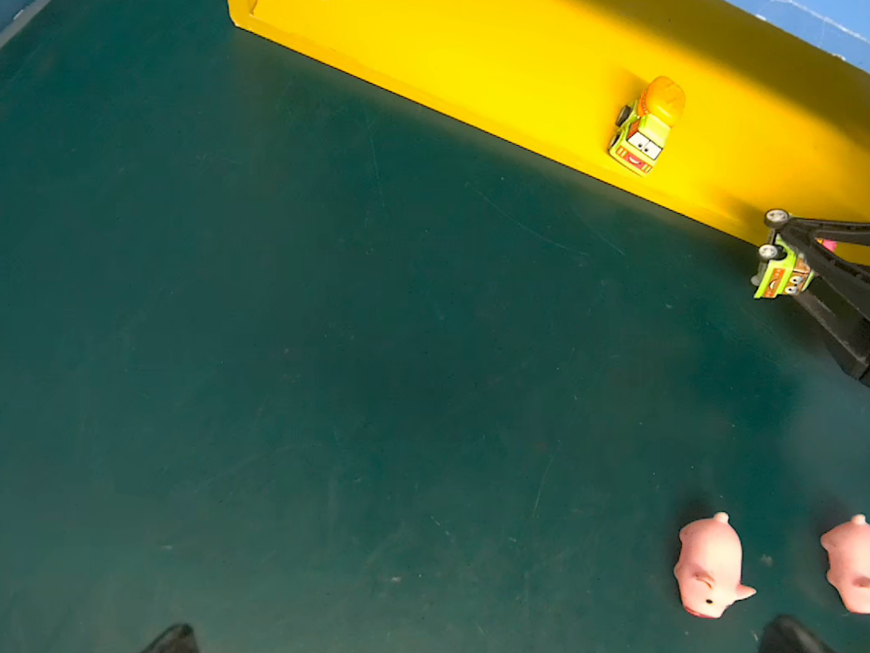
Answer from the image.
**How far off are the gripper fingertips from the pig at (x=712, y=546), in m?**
Close to 0.233 metres.

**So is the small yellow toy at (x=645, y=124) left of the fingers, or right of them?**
right

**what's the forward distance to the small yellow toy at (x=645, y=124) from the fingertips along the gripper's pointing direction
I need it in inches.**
Approximately 11.0 inches.

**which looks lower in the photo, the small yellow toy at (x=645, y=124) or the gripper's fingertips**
The gripper's fingertips are lower in the photo.

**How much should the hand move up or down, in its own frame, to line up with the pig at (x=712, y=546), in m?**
Go 0.138 metres down.

